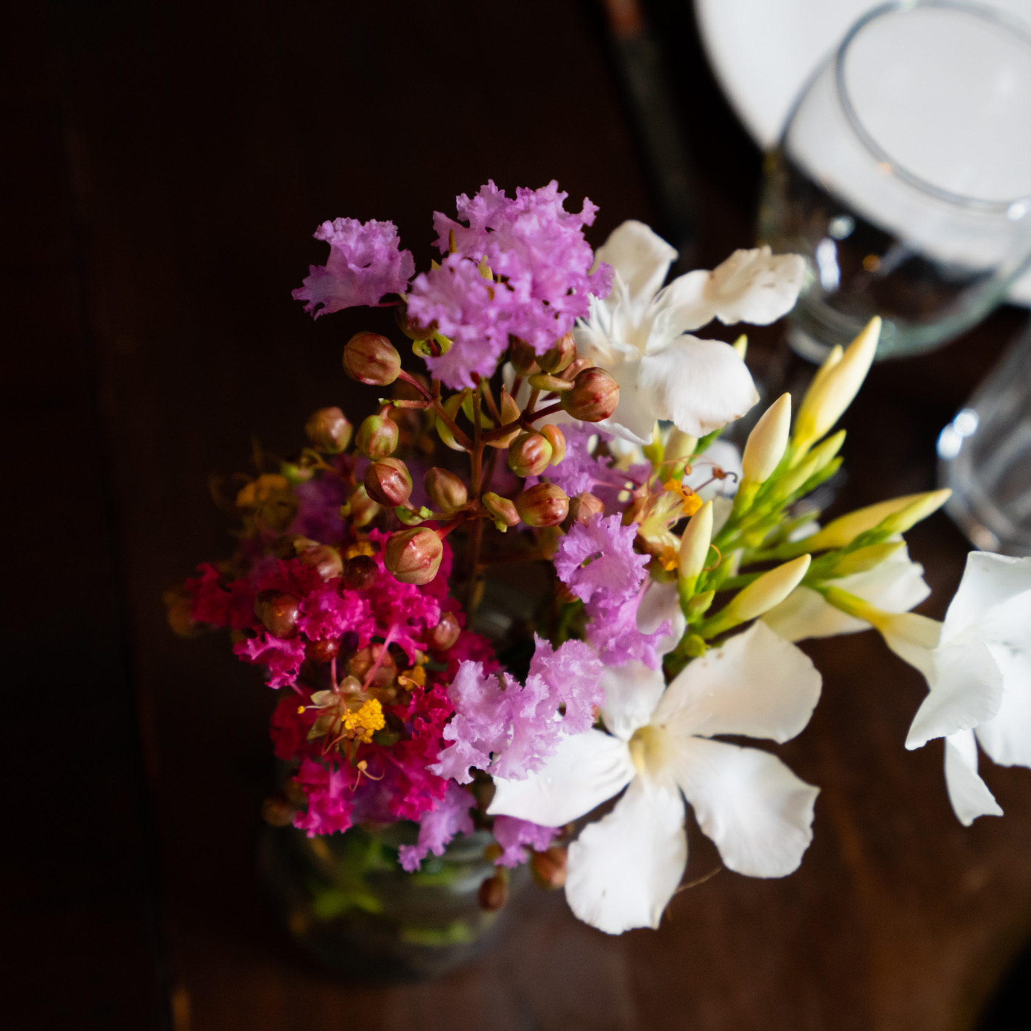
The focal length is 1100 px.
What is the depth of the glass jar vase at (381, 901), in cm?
38.2
